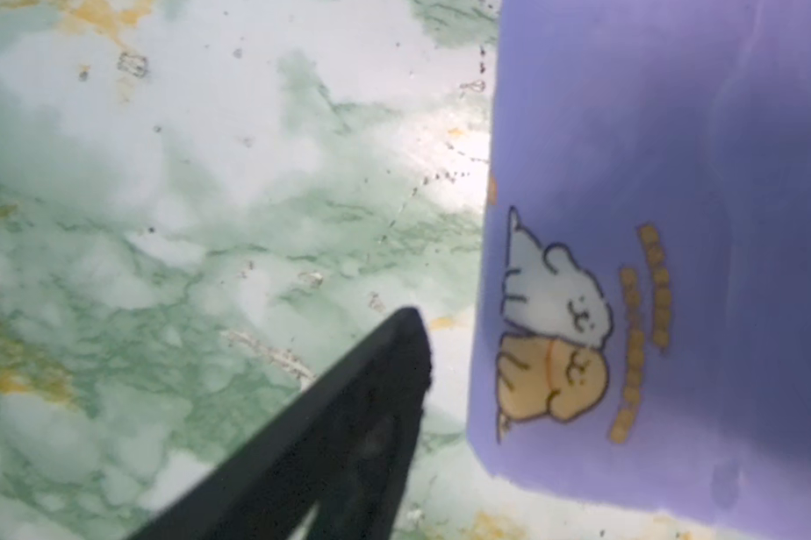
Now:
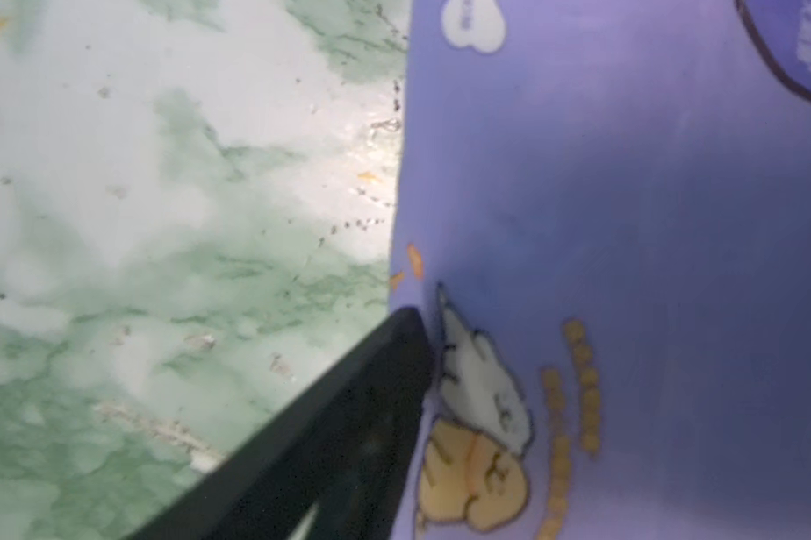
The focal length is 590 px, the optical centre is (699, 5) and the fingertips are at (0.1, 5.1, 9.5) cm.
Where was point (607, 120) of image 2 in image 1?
[676, 50]
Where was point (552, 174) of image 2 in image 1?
[626, 99]
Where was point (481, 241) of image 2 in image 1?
[560, 163]
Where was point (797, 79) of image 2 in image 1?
out of view
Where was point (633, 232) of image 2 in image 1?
[699, 151]
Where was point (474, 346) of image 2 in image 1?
[544, 263]
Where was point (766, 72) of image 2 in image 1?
out of view
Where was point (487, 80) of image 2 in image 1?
[569, 15]
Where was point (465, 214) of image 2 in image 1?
[547, 139]
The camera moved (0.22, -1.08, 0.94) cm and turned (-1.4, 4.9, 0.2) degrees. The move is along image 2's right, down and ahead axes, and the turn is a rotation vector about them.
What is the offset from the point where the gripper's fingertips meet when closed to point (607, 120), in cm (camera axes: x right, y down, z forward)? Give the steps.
Same point in image 1: (676, 50)
Lens distortion: small
Corrected for the turn = (676, 50) rotated by (1.4, -4.9, -0.2) degrees = (625, 36)
Disparity in y = 36 - 120 = -84 px
Pixels from centre = 36 - 5 = 31 px
Depth = (focal length * move down - pixels from centre * move ahead) / disparity = (590 * (-1.08) - 31 * 0.94) / (-84) = (-637.2 - 29.14) / (-84) = -666.34 / (-84) = 7.9 cm
Right of the camera = (x - centre x) * depth / focal length = (607 - 699) * 7.9 / 590 = -1.2 cm
Down from the camera = (y - centre y) * depth / focal length = (120 - 5) * 7.9 / 590 = 1.5 cm
Offset = (right, down, depth) - fingertips = (-1.2, 1.5, 7.9) - (0.1, 5.1, 9.5) = (-1.3, -3.6, -1.6) cm
If I closed now, would that point be between the fingertips? no
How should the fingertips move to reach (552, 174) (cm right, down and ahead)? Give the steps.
Same point in image 1: (626, 99)
Lens distortion: small
Corrected for the turn = (626, 99) rotated by (1.4, -4.9, -0.2) degrees = (575, 86)
Disparity in y = 86 - 174 = -88 px
Pixels from centre = 86 - 5 = 81 px
Depth = (focal length * move down - pixels from centre * move ahead) / disparity = (590 * (-1.08) - 81 * 0.94) / (-88) = (-637.2 - 76.14) / (-88) = -713.34 / (-88) = 8.1 cm
Right of the camera = (x - centre x) * depth / focal length = (552 - 699) * 8.1 / 590 = -2.0 cm
Down from the camera = (y - centre y) * depth / focal length = (174 - 5) * 8.1 / 590 = 2.3 cm
Offset = (right, down, depth) - fingertips = (-2.0, 2.3, 8.1) - (0.1, 5.1, 9.5) = (-2.1, -2.8, -1.4) cm
If I closed now, would that point be between the fingertips? no
